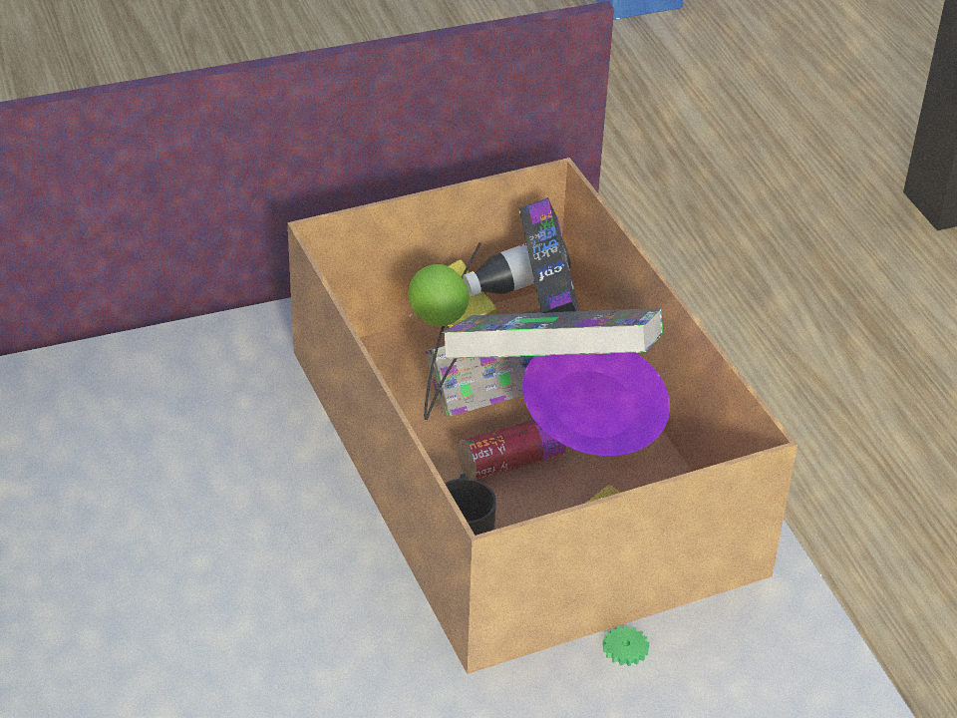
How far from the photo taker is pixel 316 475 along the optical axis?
2.393 m

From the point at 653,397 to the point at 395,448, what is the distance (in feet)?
1.091

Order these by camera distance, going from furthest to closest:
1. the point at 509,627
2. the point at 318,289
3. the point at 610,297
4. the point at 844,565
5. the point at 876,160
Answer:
the point at 876,160, the point at 844,565, the point at 610,297, the point at 318,289, the point at 509,627

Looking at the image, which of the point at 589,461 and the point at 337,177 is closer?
the point at 589,461

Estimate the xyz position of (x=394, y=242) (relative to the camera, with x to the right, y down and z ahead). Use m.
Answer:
(-0.112, -0.154, 2.510)

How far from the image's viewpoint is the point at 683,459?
2.429 m

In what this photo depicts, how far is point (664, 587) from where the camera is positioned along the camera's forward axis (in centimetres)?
220.9

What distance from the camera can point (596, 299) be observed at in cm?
256.8

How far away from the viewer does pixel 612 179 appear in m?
3.948

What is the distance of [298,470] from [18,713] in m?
0.482

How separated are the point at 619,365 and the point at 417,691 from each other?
0.485 m

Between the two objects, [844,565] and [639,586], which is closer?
[639,586]

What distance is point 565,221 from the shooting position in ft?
8.539

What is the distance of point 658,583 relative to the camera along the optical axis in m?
2.199

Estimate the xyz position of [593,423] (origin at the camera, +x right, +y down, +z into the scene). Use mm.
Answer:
(139, 78, 2284)

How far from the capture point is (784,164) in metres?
4.006

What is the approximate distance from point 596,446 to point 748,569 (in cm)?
23.3

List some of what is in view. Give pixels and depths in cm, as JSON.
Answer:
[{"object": "plate", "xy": [597, 401], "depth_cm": 230.7}, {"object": "book", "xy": [554, 333], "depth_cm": 219.1}]
